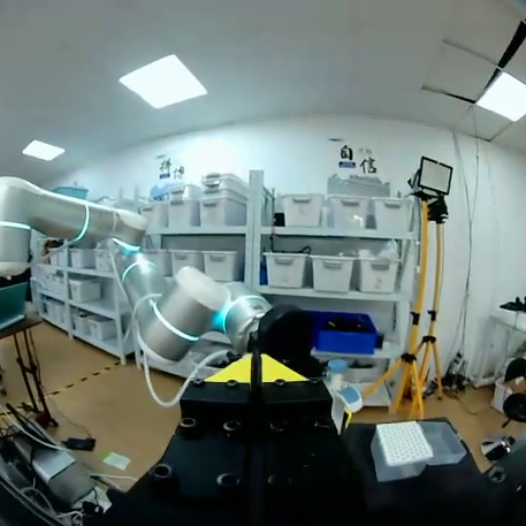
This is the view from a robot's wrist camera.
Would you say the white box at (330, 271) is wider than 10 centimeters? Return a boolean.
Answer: true
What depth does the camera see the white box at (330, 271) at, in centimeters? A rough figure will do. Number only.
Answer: 151
